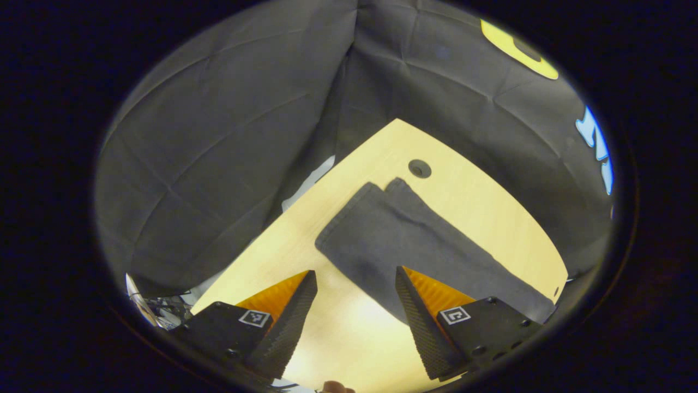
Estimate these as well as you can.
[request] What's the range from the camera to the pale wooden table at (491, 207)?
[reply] 35.3 cm
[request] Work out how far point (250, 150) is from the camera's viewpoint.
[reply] 60.5 cm
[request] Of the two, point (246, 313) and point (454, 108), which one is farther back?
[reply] point (454, 108)
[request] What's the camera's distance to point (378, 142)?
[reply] 42.8 cm
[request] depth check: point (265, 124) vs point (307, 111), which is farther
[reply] point (307, 111)
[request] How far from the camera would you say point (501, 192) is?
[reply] 38.2 cm
